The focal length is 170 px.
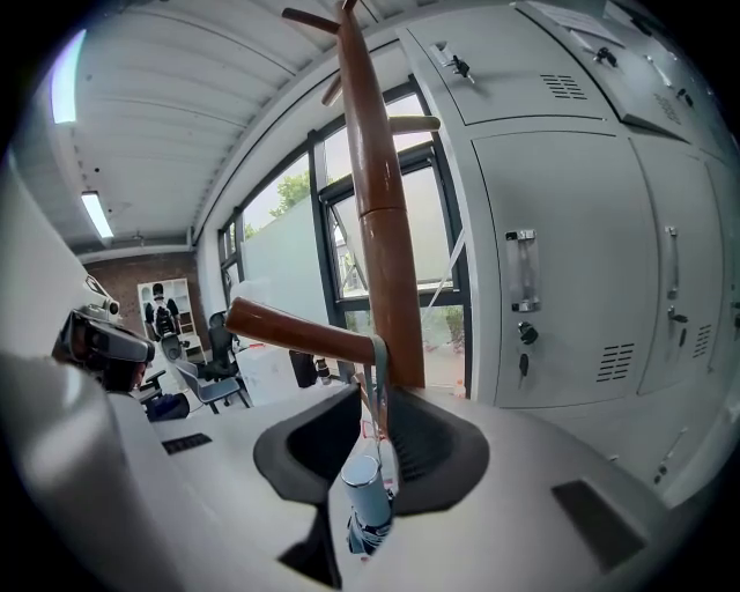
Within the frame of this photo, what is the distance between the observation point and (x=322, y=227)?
4.052 feet

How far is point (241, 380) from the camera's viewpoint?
195.7 cm

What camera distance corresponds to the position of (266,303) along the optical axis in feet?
3.695

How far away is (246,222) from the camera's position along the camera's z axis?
2032mm

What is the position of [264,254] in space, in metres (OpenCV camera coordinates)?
(-1.274, -0.537, 1.810)

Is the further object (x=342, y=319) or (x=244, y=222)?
(x=244, y=222)

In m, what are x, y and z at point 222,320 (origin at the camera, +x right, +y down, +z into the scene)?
(-1.852, 0.244, 1.748)

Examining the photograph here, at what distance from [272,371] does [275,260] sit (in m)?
1.165

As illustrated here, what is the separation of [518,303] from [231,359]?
2754 millimetres

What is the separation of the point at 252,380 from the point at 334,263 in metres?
1.065

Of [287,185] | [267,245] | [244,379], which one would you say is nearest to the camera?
[244,379]

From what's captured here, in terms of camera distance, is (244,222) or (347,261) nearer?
(347,261)

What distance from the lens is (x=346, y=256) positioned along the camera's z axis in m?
1.437

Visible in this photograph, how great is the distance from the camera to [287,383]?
3.877 feet

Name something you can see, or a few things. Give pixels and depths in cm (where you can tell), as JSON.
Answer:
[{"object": "umbrella", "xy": [368, 503]}, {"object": "low peg", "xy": [295, 330], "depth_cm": 7.8}]

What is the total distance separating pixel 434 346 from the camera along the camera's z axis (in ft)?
3.645

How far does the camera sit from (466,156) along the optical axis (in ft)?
0.633

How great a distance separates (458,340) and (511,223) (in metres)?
0.977
